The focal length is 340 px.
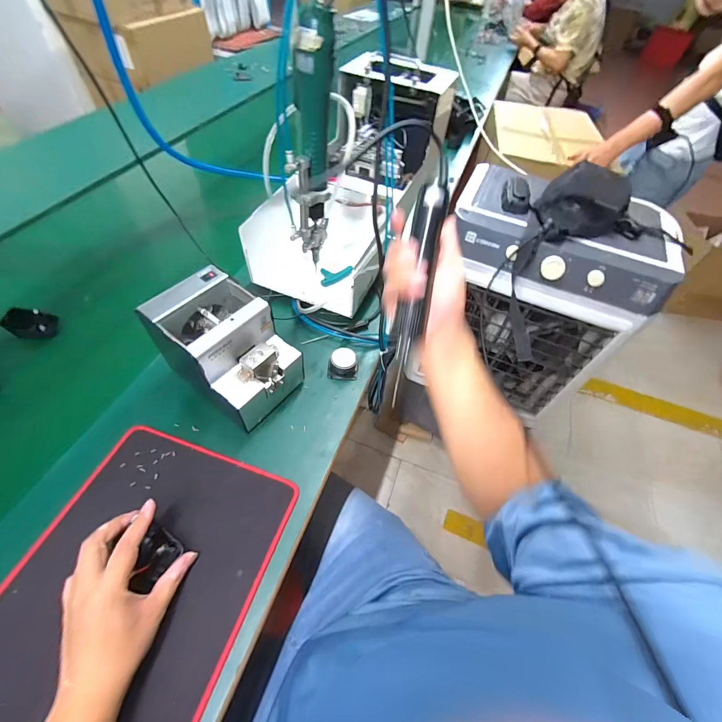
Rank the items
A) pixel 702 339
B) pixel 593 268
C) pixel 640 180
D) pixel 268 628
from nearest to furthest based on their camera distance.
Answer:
pixel 268 628
pixel 593 268
pixel 640 180
pixel 702 339

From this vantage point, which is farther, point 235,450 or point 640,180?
point 640,180

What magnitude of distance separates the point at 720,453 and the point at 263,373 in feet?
5.524

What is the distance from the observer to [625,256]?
61.9 centimetres

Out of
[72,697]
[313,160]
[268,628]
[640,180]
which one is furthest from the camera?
[640,180]

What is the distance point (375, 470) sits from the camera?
4.058 feet

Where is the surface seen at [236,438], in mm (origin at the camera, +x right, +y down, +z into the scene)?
(-185, 115, 515)

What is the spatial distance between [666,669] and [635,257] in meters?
0.652

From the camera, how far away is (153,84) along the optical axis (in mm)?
1420

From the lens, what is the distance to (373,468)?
1240 millimetres

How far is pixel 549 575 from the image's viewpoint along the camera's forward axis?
10.72 inches

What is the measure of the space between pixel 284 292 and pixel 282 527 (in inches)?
16.21

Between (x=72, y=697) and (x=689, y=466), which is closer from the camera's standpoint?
(x=72, y=697)

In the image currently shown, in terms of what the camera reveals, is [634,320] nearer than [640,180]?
Yes

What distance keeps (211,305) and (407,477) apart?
95.2 centimetres

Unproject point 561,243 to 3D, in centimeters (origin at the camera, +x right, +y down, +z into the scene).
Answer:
(36.9, -21.6, 63.6)

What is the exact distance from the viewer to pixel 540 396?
89.8 centimetres

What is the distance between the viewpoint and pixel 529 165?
3.316 ft

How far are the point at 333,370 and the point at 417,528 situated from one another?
820 millimetres

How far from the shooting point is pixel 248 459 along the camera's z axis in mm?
503

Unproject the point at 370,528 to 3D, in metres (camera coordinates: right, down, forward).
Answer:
(0.018, 0.294, 0.605)

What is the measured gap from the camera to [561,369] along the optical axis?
2.625 feet

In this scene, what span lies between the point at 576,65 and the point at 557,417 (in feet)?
5.812
